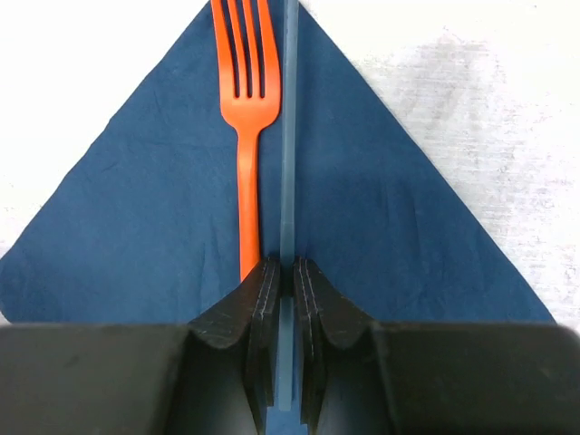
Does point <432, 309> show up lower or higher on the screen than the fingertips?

Point <432, 309> is lower in the shot.

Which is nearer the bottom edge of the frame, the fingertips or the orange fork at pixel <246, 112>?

The fingertips are nearer the bottom of the frame than the orange fork at pixel <246, 112>.

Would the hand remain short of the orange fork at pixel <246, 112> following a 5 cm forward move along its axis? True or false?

false

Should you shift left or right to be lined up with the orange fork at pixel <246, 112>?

For the orange fork at pixel <246, 112>, it's left.

